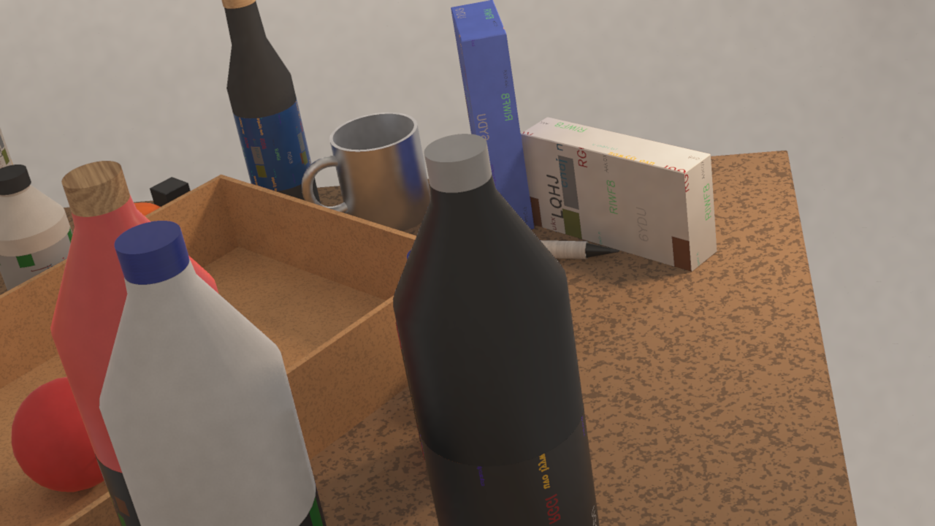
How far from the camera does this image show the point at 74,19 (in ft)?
14.01

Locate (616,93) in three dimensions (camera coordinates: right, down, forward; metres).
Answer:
(0.350, -0.397, 3.147)

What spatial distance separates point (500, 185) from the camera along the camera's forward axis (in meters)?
1.17

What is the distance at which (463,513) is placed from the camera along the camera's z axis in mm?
699

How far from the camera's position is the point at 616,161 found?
109.6 cm

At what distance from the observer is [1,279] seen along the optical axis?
1.27 metres

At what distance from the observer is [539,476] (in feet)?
2.23

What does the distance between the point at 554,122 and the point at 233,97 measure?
0.957 ft

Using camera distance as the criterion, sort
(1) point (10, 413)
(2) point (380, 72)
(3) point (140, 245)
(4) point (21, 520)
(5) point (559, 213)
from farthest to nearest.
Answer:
(2) point (380, 72) > (5) point (559, 213) > (1) point (10, 413) > (4) point (21, 520) > (3) point (140, 245)

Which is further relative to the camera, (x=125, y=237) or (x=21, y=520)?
(x=21, y=520)

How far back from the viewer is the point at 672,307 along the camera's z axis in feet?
3.46

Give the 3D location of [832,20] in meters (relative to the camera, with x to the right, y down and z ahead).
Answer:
(0.905, -0.602, 3.335)

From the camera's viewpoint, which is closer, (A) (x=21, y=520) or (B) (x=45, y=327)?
(A) (x=21, y=520)

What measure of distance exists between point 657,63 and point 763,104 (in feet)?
1.23

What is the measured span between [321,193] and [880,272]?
132.2cm

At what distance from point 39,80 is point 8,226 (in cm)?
289.2

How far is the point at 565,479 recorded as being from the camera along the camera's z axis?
2.272 feet
